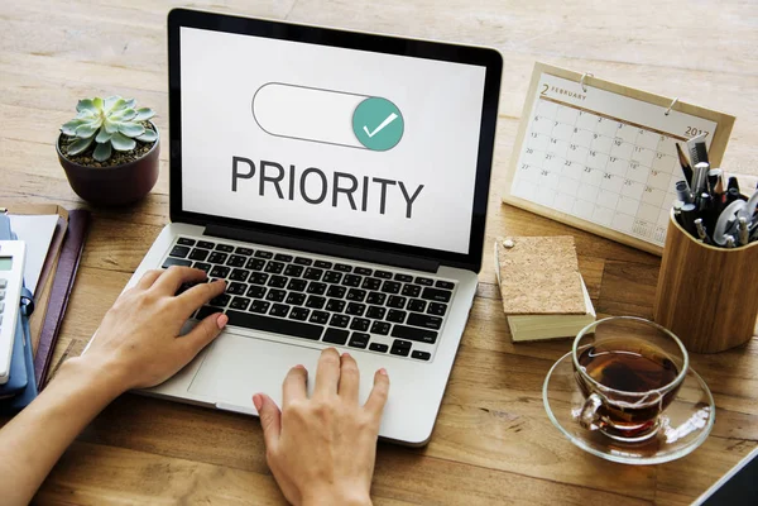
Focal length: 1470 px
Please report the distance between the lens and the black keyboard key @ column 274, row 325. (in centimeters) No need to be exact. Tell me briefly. 134 centimetres.
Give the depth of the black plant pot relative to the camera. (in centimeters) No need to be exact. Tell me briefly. Roughly 147 centimetres from the viewpoint.
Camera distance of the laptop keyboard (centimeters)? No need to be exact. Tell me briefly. Close to 137 centimetres.
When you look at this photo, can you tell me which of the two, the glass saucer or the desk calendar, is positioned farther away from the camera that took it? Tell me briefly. My answer is the desk calendar.
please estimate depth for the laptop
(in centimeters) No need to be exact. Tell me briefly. It's roughly 141 centimetres from the lens.
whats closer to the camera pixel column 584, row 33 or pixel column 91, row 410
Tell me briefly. Pixel column 91, row 410 is closest.
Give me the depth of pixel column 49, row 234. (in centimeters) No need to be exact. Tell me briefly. 145 centimetres or so.
